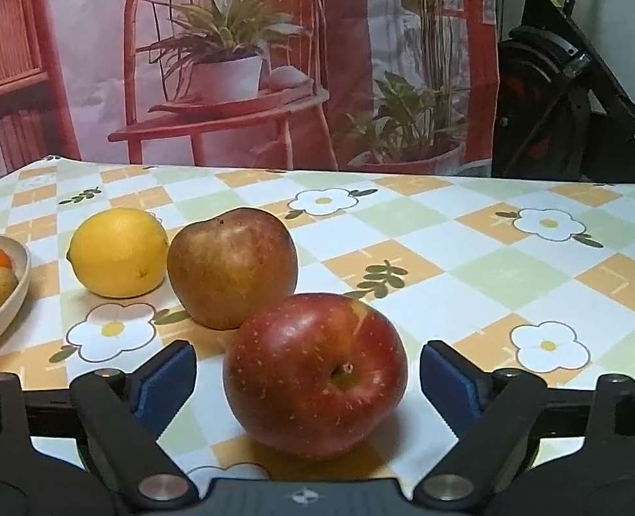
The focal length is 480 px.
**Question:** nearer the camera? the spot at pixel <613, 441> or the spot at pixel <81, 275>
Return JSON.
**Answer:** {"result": "spot at pixel <613, 441>"}

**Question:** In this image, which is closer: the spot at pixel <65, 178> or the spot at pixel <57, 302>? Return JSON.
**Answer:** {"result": "spot at pixel <57, 302>"}

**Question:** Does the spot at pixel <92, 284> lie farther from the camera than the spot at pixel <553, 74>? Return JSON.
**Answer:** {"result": false}

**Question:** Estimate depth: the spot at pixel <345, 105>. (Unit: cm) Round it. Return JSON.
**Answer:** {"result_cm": 101}

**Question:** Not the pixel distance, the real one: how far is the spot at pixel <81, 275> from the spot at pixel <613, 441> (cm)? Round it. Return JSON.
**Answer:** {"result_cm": 27}

